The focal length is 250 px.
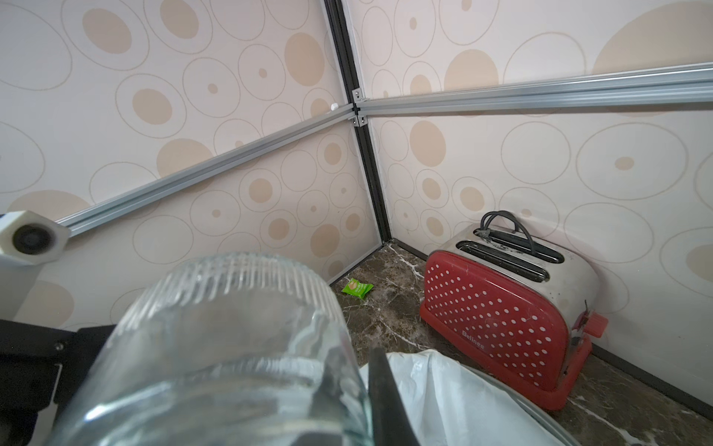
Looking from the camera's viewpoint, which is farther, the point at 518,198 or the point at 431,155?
the point at 431,155

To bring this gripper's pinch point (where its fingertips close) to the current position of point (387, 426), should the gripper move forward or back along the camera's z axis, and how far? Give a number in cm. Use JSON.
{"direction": "back", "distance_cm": 3.5}

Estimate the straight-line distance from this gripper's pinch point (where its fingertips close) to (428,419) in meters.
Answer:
0.202

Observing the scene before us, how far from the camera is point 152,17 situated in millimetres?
436

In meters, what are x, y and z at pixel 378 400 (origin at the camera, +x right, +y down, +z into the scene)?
(0.006, 0.046, 0.069)

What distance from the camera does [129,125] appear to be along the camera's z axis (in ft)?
1.498

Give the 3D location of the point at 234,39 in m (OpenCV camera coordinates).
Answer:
(-0.250, -0.351, 0.514)

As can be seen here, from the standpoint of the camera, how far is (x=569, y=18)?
0.314 meters

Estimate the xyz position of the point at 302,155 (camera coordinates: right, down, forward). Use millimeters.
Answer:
(-143, -165, 670)

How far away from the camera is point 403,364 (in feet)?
0.765

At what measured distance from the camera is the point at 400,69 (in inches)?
21.73

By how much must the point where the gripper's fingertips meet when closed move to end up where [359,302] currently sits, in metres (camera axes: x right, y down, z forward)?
(0.011, 0.155, 0.587)

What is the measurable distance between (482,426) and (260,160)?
60.6 centimetres

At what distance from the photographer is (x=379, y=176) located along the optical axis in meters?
0.805

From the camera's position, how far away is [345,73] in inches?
25.95

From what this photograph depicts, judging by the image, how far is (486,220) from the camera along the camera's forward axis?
54.7 cm

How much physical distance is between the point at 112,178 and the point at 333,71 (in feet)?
1.744

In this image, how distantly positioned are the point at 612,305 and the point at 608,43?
1.268ft

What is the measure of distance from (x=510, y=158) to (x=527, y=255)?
0.542 feet

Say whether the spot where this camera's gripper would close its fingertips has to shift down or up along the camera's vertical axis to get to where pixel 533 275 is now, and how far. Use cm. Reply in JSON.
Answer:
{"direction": "down", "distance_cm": 2.8}

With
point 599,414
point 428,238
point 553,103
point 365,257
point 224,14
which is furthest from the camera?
point 365,257

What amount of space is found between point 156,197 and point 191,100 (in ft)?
0.631

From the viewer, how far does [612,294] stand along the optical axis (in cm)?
42.5

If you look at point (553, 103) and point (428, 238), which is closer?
point (553, 103)

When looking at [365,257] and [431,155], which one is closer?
[431,155]

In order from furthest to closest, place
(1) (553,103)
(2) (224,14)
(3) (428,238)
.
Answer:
(3) (428,238) → (2) (224,14) → (1) (553,103)

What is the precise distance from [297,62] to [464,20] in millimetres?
376
